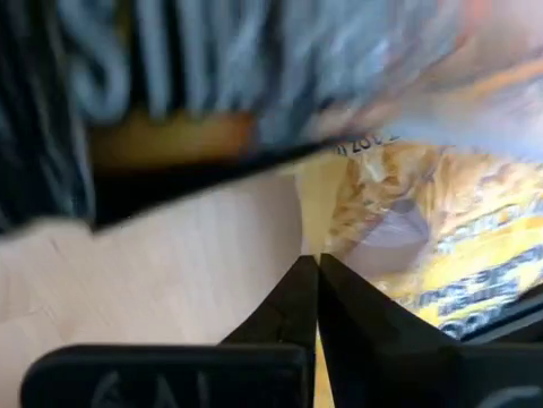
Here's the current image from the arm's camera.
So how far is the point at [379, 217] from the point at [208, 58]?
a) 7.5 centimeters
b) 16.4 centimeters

a) 7.5 centimeters

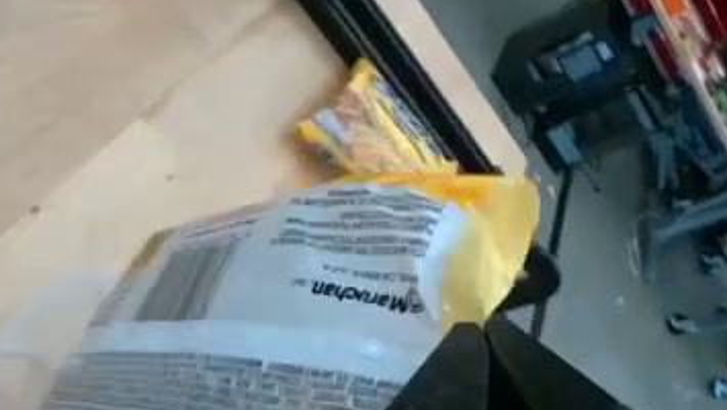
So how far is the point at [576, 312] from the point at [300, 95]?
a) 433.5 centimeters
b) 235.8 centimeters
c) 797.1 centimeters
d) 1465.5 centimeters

b) 235.8 centimeters

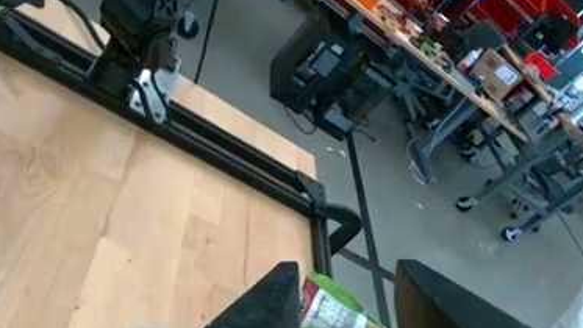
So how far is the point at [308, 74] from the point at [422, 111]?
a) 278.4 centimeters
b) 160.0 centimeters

b) 160.0 centimeters

